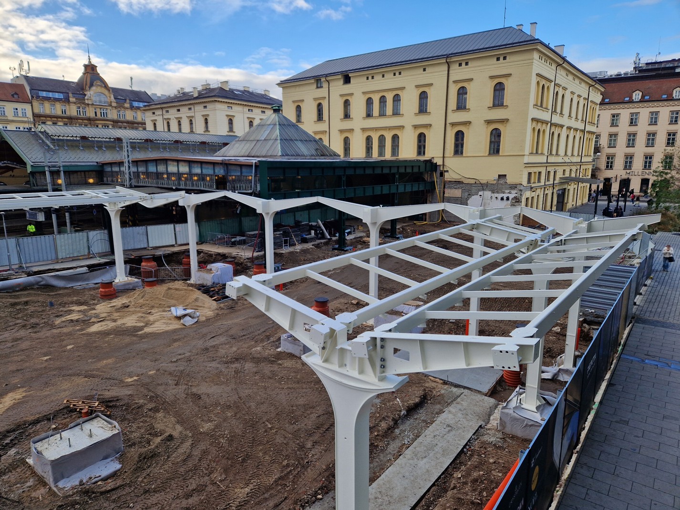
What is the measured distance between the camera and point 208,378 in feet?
37.0

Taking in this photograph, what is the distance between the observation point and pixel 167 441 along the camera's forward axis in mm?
8781

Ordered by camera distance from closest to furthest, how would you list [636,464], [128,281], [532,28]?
[636,464]
[128,281]
[532,28]

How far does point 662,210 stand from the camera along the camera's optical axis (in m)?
33.7

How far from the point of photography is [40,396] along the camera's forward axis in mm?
10383

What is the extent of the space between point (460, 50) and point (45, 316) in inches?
1366

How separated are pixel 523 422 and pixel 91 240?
21985 mm

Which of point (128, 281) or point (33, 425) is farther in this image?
point (128, 281)

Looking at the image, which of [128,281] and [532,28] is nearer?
[128,281]

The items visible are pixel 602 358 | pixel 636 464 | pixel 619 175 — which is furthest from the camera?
pixel 619 175

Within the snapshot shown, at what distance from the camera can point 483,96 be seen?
3491 centimetres

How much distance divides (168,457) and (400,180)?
29184 millimetres

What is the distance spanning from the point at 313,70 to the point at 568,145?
27.5 meters

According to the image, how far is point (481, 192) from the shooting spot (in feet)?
118

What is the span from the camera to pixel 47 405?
32.6 feet

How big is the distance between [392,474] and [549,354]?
690cm

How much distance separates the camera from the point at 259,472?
7895 mm

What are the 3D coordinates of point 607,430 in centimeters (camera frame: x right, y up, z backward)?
(494, -325, -809)

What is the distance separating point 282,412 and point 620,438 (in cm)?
660

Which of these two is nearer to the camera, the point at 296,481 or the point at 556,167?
the point at 296,481

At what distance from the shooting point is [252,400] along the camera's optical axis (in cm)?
1023

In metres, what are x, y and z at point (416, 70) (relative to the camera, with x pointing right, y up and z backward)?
(6.65, 16.12, -38.25)

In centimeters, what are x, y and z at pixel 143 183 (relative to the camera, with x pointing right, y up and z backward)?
(-1282, 466, -2856)
